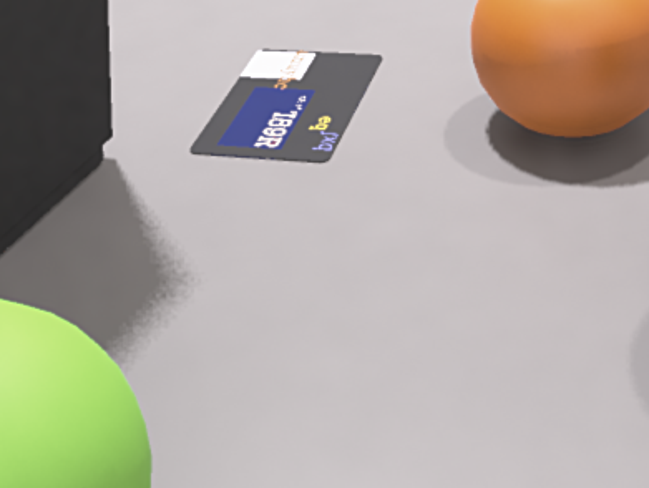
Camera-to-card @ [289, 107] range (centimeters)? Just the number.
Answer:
55
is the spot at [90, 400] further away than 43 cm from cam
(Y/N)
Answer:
N
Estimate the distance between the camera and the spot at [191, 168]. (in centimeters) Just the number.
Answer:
51
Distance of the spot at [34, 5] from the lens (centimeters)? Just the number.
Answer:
45
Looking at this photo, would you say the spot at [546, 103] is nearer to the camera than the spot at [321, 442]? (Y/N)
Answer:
N
